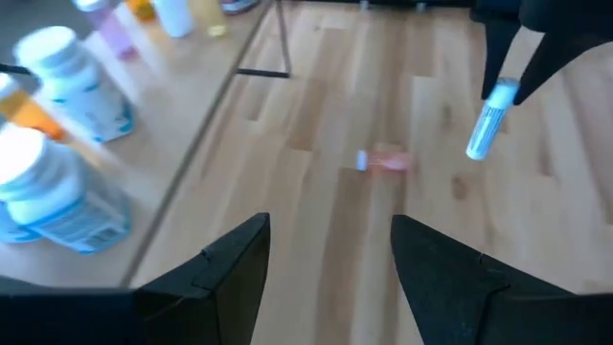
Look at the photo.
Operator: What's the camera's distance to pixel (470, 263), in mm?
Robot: It's roughly 70 mm from the lens.
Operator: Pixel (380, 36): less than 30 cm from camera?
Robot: No
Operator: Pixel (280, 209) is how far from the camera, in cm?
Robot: Roughly 39.2 cm from the viewpoint.
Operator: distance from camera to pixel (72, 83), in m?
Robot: I'd estimate 0.215 m.
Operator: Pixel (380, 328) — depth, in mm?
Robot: Depth: 312 mm.
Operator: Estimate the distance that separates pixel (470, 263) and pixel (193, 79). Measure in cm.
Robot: They're about 30.6 cm apart.
